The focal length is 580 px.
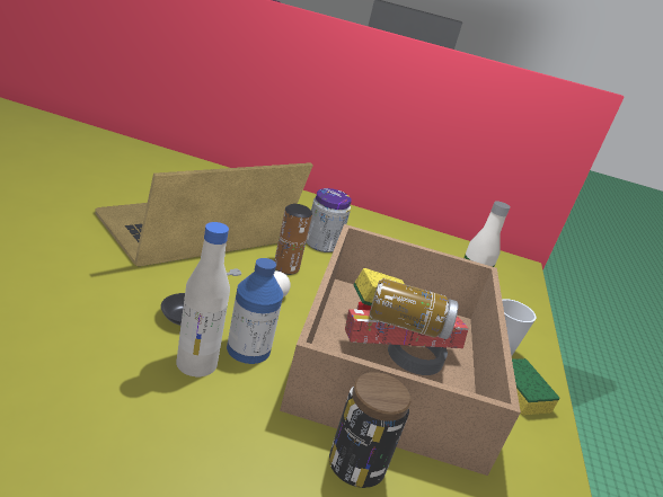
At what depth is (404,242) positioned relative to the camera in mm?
1098

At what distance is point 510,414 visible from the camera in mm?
745

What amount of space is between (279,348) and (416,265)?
13.06 inches

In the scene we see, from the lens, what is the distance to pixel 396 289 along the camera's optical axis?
2.982 feet

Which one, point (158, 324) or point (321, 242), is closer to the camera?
point (158, 324)

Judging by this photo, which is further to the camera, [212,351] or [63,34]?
[63,34]

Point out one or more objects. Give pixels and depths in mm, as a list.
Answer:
- laptop (203,203): 1022 mm
- sponge (532,389): 934 mm
- can (292,238): 1091 mm
- bottle (205,307): 776 mm

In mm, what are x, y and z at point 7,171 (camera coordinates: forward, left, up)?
(1240, 700, 165)

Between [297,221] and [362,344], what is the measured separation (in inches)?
10.18

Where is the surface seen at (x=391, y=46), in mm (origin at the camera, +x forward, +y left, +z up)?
(1319, -138, 460)

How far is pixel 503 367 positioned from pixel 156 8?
1.16m

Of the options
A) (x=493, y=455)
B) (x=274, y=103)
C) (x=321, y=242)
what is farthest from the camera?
(x=274, y=103)

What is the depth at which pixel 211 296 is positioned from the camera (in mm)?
770

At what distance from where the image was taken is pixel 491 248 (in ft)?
3.58

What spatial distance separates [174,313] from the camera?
3.088 feet

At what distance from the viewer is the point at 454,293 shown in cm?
112.2

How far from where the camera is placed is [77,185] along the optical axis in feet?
4.13

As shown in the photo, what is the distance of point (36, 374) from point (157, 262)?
334 millimetres
